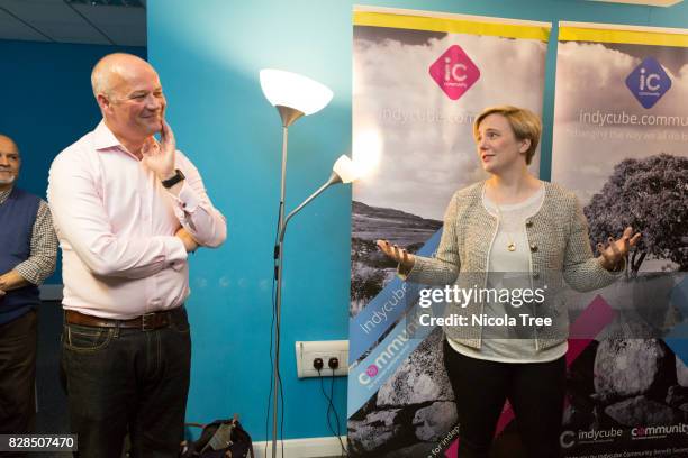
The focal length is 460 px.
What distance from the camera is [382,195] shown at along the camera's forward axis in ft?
6.63

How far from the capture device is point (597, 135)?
213 cm

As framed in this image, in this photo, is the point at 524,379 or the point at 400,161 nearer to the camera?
the point at 524,379

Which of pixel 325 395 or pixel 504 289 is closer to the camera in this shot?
pixel 504 289

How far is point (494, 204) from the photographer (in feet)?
5.56

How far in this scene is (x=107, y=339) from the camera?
1.35 m

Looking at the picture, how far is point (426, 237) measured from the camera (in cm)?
208

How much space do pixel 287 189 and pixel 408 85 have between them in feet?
2.53

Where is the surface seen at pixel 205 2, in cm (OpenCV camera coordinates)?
(-65, -106, 217)

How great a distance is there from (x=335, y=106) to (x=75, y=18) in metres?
3.31

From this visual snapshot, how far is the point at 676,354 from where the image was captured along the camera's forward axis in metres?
2.24

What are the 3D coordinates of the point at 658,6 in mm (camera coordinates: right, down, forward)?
(1715, -1218, 2521)

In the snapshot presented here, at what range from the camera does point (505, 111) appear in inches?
68.1

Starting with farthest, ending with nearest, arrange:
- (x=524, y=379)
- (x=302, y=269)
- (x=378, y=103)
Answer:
1. (x=302, y=269)
2. (x=378, y=103)
3. (x=524, y=379)

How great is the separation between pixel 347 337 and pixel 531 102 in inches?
57.1

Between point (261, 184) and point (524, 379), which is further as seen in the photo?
point (261, 184)

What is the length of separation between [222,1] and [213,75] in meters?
0.34

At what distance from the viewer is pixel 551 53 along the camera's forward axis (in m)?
2.42

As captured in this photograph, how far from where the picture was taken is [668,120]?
217cm

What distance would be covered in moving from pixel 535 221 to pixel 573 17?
4.89ft

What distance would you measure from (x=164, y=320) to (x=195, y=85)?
124cm

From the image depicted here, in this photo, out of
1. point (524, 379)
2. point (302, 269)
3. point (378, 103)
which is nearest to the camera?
point (524, 379)

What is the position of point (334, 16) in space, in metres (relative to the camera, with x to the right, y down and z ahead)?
(-0.05, -1.05, 2.27)
